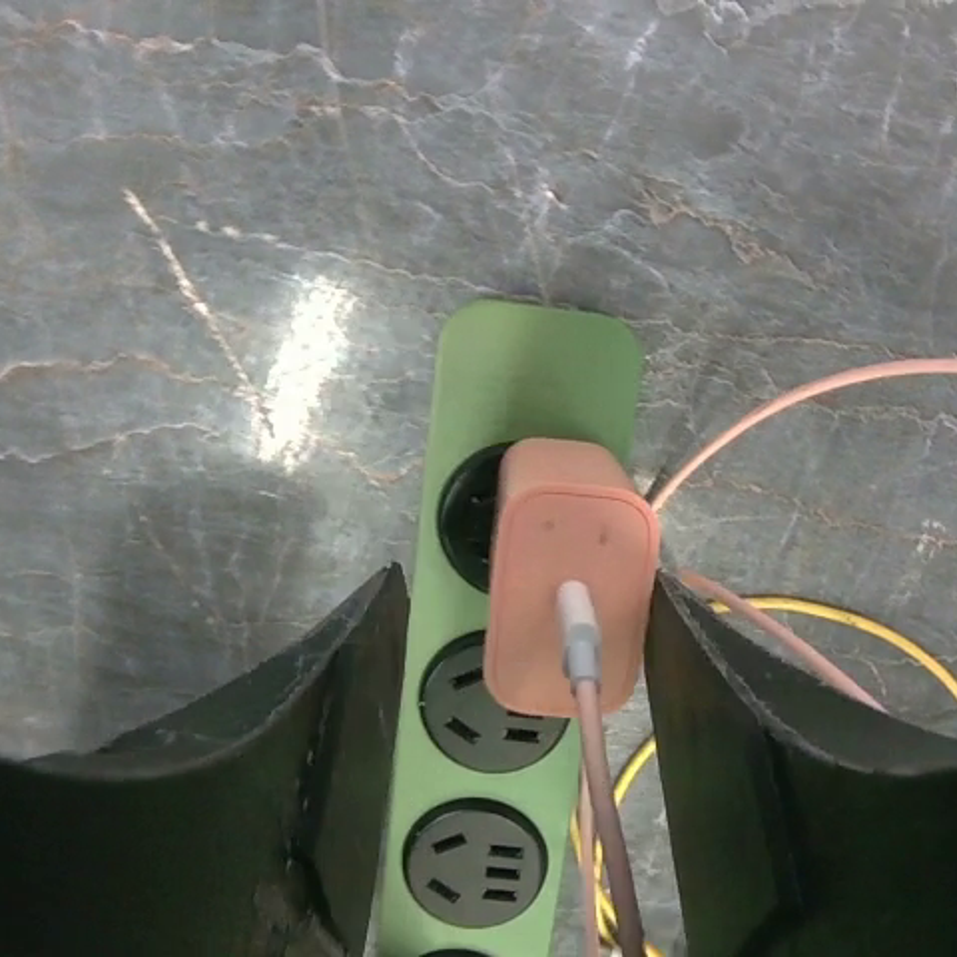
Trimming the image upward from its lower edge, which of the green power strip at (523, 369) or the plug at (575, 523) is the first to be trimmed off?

the plug

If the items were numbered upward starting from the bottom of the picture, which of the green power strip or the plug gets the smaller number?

the plug

